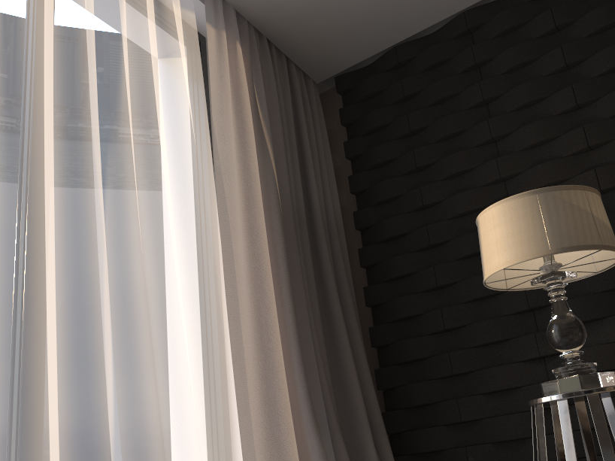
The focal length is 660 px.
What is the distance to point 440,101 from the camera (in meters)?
3.18

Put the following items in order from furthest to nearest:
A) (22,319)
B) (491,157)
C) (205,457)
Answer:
(491,157), (205,457), (22,319)

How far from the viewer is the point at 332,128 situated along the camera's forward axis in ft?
12.1

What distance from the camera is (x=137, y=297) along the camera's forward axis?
6.71 feet

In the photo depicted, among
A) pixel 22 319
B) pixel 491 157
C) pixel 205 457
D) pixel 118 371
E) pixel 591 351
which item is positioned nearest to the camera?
pixel 22 319

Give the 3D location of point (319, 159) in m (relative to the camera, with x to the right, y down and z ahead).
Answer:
(0.07, -0.37, 3.44)

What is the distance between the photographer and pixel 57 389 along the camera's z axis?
1.68 meters

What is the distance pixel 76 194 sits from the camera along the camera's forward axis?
6.44 feet

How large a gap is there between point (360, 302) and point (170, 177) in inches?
50.9

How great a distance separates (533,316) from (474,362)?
32 centimetres

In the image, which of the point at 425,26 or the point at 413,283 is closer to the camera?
the point at 413,283

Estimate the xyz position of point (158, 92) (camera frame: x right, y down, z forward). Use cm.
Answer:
(-52, -49, 239)

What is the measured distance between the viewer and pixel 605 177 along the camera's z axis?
2.58 meters

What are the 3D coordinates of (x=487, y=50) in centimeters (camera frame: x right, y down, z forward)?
(85, -85, 306)

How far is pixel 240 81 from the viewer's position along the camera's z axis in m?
2.90

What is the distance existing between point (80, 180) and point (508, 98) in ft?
6.23

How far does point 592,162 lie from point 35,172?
6.85ft

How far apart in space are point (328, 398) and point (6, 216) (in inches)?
56.5

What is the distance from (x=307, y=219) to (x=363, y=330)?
24.4 inches

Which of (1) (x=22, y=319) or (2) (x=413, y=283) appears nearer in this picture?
(1) (x=22, y=319)

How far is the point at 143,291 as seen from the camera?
2.07m

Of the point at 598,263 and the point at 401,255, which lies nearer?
the point at 598,263

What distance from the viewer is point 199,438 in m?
2.19
